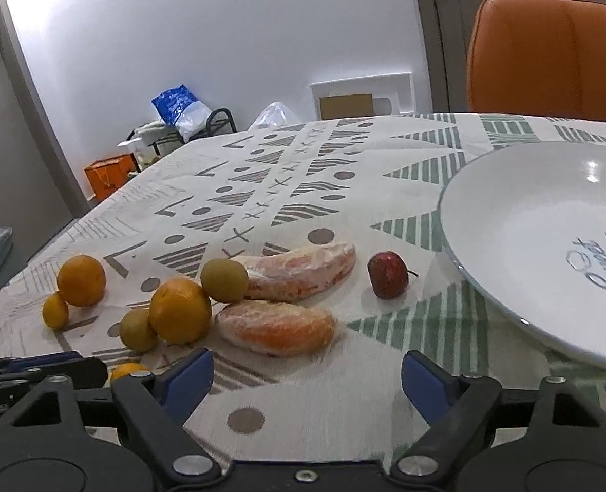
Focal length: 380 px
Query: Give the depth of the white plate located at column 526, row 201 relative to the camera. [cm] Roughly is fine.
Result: 23 cm
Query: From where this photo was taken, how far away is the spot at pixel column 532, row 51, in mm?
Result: 512 mm
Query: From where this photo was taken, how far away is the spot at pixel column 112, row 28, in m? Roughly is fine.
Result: 1.80 m
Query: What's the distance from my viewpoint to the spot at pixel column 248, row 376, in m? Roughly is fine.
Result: 0.19 m
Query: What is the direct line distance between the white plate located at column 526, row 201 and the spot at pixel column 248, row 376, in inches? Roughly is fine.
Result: 8 in
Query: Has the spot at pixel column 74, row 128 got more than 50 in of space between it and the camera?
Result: yes
